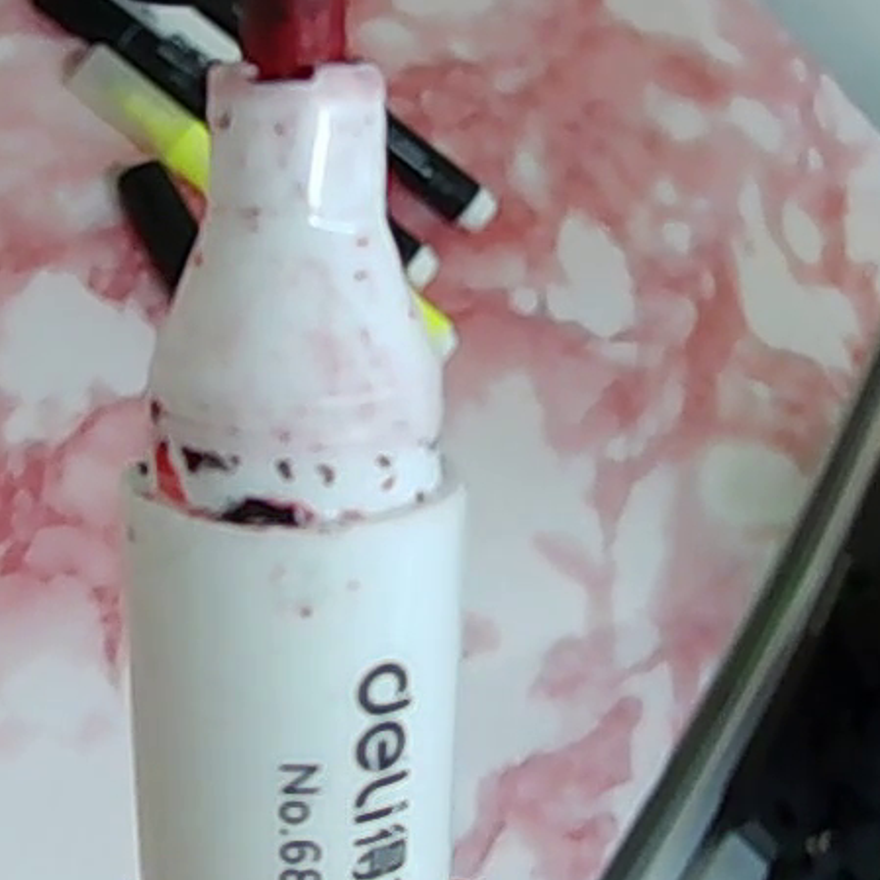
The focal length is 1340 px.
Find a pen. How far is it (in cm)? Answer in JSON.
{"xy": [291, 512], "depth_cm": 5.5}
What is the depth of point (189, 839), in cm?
5.7
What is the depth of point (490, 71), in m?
0.475
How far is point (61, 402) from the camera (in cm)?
32.5
